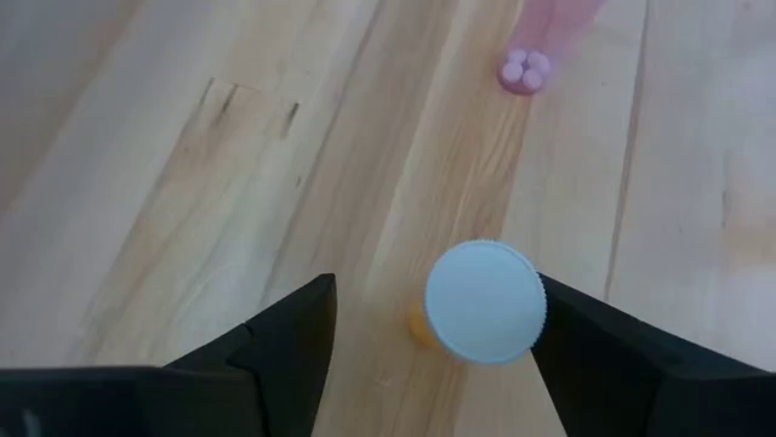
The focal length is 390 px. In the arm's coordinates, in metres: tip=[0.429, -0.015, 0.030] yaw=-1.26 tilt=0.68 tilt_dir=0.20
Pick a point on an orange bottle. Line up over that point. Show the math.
Orange bottle: pixel (483, 302)
Spot straight below the gripper: (428, 290)
Error right in the picture: about 0.006 m
Error up in the picture: about -0.007 m
Picture right, in the arm's axes = (cos(yaw), sin(yaw)) = (cos(-1.26), sin(-1.26)) = (0.306, -0.952)
Picture up, in the arm's axes = (-sin(yaw), cos(yaw)) = (0.952, 0.306)
Move = error right * picture right + error up * picture up = 0.006 * (0.306, -0.952) + (-0.007) * (0.952, 0.306) = (-0.005, -0.008) m
Goal = tip + move = (0.429, -0.015) + (-0.005, -0.008) = (0.424, -0.023) m
Distance to move = sqrt((-0.005)^2 + (-0.008)^2) = 0.009 m
Lined up to begin with (within 0.02 m)? 0.009 < 0.02, so yes
